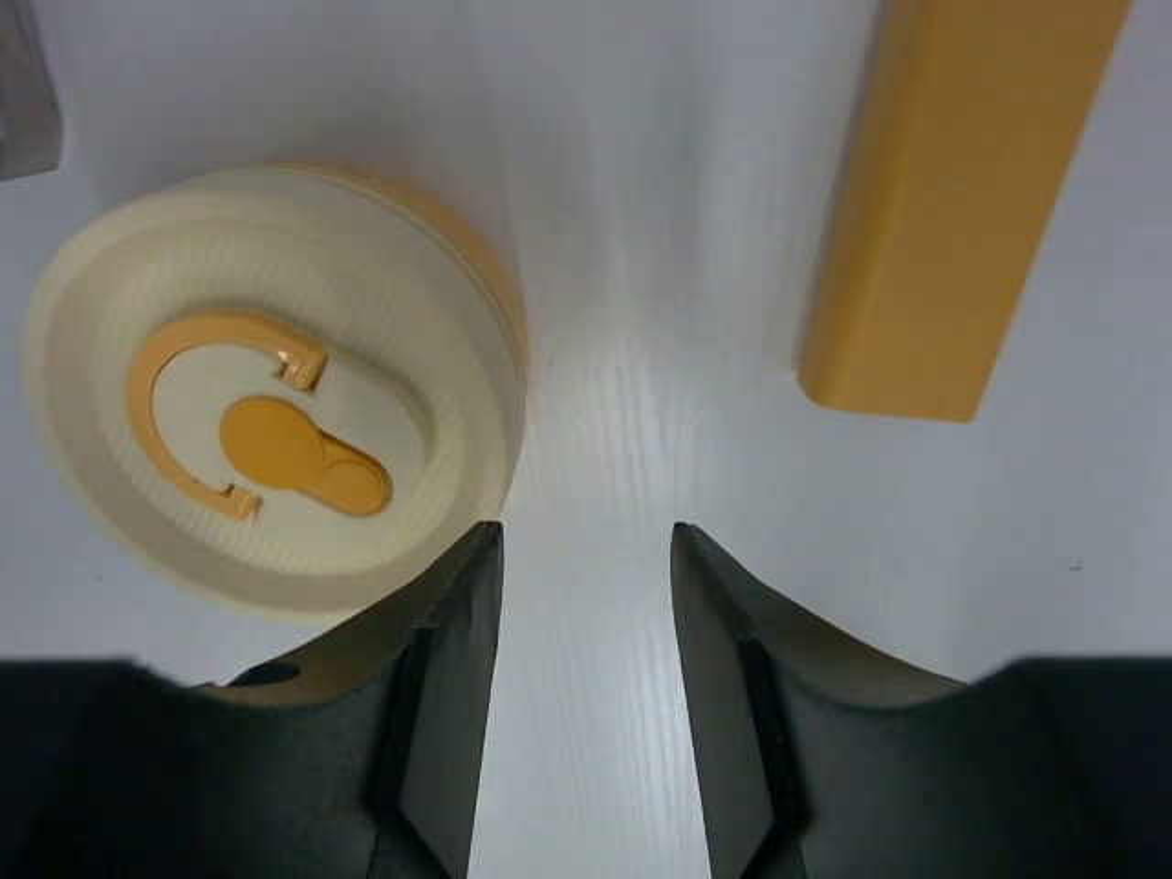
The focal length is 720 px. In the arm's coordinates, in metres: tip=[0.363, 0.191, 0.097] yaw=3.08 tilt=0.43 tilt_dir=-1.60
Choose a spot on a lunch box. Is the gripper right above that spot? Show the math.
Lunch box: pixel (275, 431)
Going straight down, the gripper lands at: (592, 385)
Offset right in the picture ~ -0.073 m
Offset up in the picture ~ 0.014 m (measured in the arm's xy plane; from this camera angle, the point appears below the landing spot)
Picture right, in the arm's axes = (cos(yaw), sin(yaw)) = (cos(3.08), sin(3.08)) = (-0.998, 0.062)
Picture up, in the arm's axes = (-sin(yaw), cos(yaw)) = (-0.062, -0.998)
Move = offset right * picture right + offset up * picture up = -0.073 * (-0.998, 0.062) + 0.014 * (-0.062, -0.998) = (0.072, -0.018) m
Goal = tip + move = (0.363, 0.191) + (0.072, -0.018) = (0.435, 0.173) m
Length of the move = sqrt(0.072**2 + (-0.018)**2) = 0.074 m
Lined up (within 0.02 m)? 0.074 >= 0.02, so no
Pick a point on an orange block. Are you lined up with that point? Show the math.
Orange block: pixel (962, 184)
Going straight down, the gripper lands at: (592, 385)
Offset right in the picture ~ 0.095 m
Offset up in the picture ~ 0.064 m
Picture right, in the arm's axes = (cos(yaw), sin(yaw)) = (cos(3.08), sin(3.08)) = (-0.998, 0.062)
Picture up, in the arm's axes = (-sin(yaw), cos(yaw)) = (-0.062, -0.998)
Move = offset right * picture right + offset up * picture up = 0.095 * (-0.998, 0.062) + 0.064 * (-0.062, -0.998) = (-0.099, -0.058) m
Goal = tip + move = (0.363, 0.191) + (-0.099, -0.058) = (0.264, 0.133) m
Length of the move = sqrt((-0.099)**2 + (-0.058)**2) = 0.115 m
Lined up (within 0.02 m)? 0.115 >= 0.02, so no
